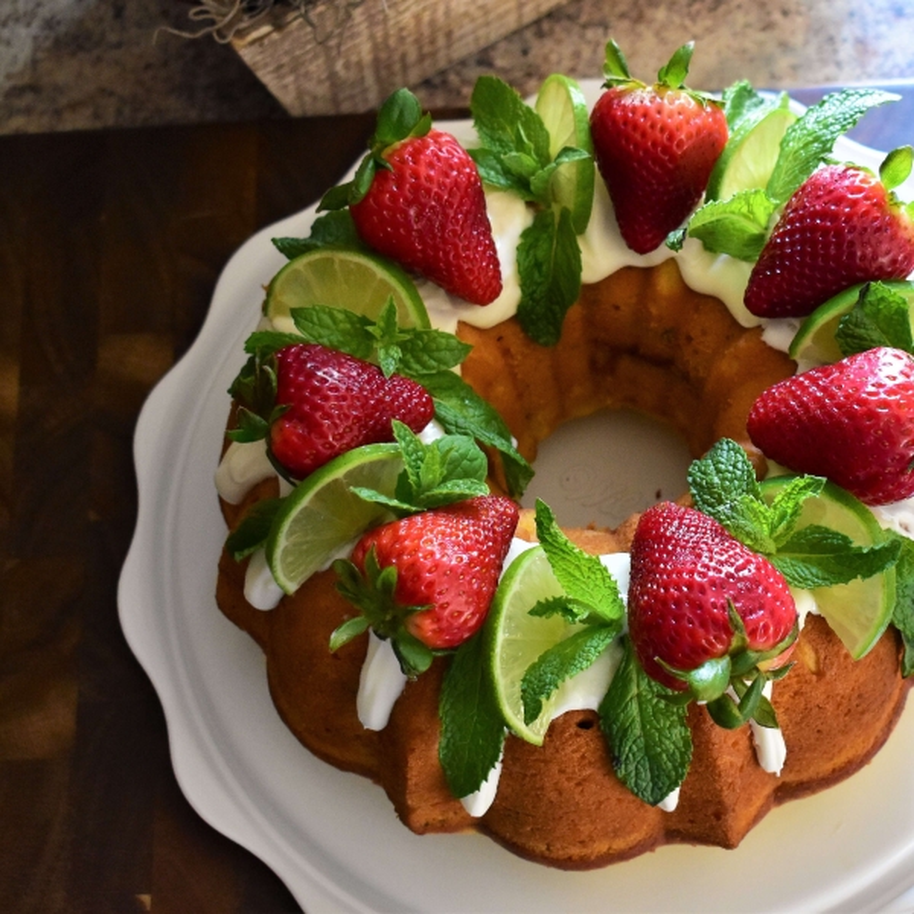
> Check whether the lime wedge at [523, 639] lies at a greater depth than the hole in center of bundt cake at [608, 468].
No.
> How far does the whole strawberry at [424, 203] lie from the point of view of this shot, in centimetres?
51.8 cm.
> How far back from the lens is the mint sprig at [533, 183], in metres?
0.547 m.
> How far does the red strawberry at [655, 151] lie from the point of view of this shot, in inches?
20.8 in.
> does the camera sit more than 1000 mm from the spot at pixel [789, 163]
No.
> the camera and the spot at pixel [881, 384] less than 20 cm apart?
No.
